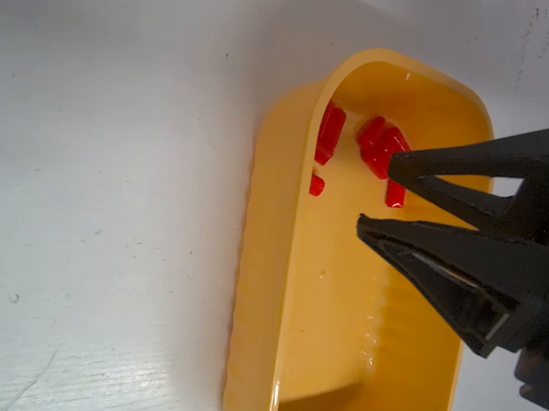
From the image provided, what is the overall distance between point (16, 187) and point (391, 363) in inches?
10.74

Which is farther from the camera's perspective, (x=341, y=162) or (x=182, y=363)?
(x=341, y=162)

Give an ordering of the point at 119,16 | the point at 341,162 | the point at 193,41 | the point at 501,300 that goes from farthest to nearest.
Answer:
the point at 341,162 > the point at 193,41 > the point at 119,16 > the point at 501,300

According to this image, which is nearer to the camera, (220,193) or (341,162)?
(220,193)

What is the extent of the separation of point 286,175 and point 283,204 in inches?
0.54

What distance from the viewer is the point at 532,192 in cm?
18.3

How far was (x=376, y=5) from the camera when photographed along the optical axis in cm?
28.8

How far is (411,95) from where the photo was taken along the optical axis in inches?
10.03

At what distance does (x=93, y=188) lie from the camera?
0.189 metres

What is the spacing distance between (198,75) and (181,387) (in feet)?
0.546

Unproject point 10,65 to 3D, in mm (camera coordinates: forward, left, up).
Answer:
(165, 113, 55)

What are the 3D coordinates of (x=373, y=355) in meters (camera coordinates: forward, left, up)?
(0.314, -0.077, -0.112)

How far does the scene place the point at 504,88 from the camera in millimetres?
397

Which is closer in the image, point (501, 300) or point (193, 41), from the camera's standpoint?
point (501, 300)

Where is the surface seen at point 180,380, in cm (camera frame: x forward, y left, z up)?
(22.6, 5.6, -9.7)

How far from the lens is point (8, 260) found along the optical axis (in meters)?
0.170

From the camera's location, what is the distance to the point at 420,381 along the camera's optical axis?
0.289 m

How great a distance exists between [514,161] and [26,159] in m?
0.213

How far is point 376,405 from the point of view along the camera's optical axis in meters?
0.303

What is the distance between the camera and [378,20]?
0.290 metres

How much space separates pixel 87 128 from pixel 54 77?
0.024 metres

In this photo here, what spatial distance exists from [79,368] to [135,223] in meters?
0.075

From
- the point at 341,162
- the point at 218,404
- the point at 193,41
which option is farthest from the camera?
the point at 341,162
